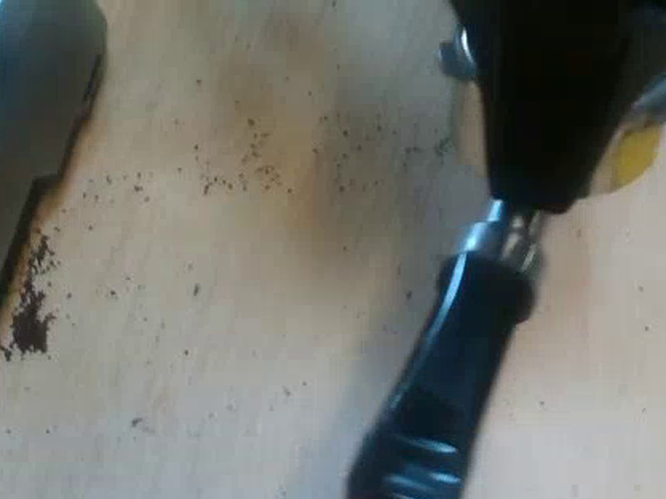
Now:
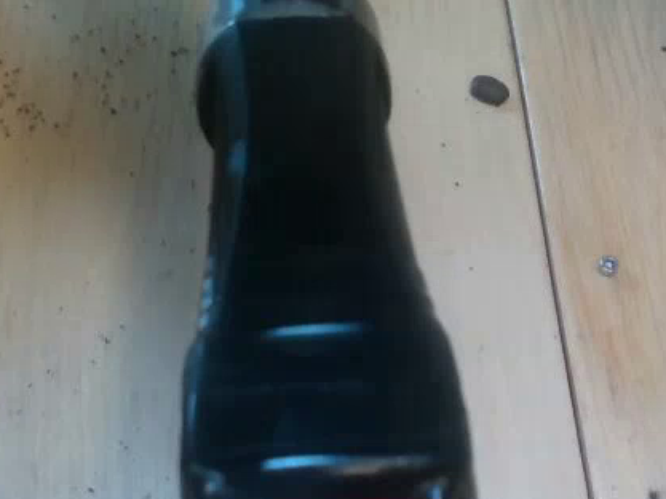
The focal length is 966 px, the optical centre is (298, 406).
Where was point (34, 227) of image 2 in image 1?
[248, 276]
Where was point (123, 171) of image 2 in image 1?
[339, 245]
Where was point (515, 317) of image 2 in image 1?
out of view
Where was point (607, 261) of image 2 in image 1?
out of view
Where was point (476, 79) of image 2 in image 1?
out of view
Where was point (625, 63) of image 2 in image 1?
out of view
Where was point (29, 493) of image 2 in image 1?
out of view
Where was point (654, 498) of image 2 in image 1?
out of view
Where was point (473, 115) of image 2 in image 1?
out of view
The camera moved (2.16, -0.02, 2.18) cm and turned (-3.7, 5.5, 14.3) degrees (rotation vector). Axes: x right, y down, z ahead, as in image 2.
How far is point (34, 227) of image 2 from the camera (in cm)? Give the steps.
Match in image 1: (248, 276)
Lens distortion: small
Without the rotation = (248, 276) rotated by (3.7, -5.5, -14.3) degrees = (115, 239)
Parallax in x = 115 - 34 = 81 px
Pixels from centre = 115 - 298 = -183 px
Depth = (focal length * move right - pixels from centre * move ahead) / parallax = (966 * 2.16 - (-183) * 2.18) / 81 = (2086.56 - (-398.94)) / 81 = 2485.5 / 81 = 30.7 cm
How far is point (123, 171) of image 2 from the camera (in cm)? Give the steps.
Match in image 1: (339, 245)
Lens distortion: small
Without the rotation = (339, 245) rotated by (3.7, -5.5, -14.3) degrees = (197, 187)
Parallax in x = 197 - 123 = 74 px
Pixels from centre = 197 - 298 = -101 px
Depth = (focal length * move right - pixels from centre * move ahead) / parallax = (966 * 2.16 - (-101) * 2.18) / 74 = (2086.56 - (-220.18)) / 74 = 2306.74 / 74 = 31.2 cm
